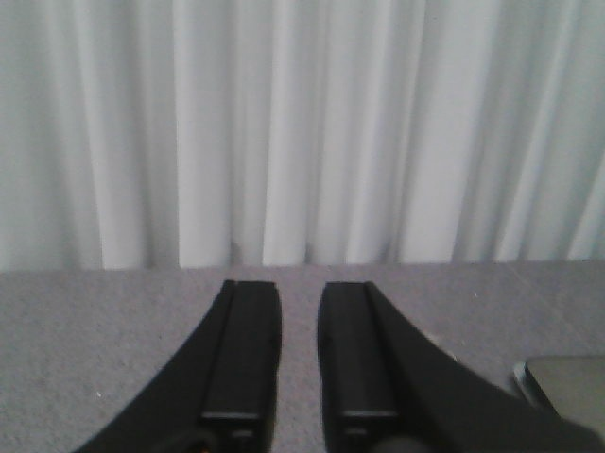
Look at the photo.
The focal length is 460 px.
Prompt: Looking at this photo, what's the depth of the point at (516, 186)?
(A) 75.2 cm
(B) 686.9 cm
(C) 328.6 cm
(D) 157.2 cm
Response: A

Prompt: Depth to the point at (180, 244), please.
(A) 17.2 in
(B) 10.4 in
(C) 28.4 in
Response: C

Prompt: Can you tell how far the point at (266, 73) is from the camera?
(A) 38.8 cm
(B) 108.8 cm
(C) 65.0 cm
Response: C

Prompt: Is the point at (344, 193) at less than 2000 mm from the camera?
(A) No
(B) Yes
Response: B

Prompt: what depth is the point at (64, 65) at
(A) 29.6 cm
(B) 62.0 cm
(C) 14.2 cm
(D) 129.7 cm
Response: B

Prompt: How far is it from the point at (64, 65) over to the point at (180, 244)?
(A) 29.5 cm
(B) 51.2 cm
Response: A

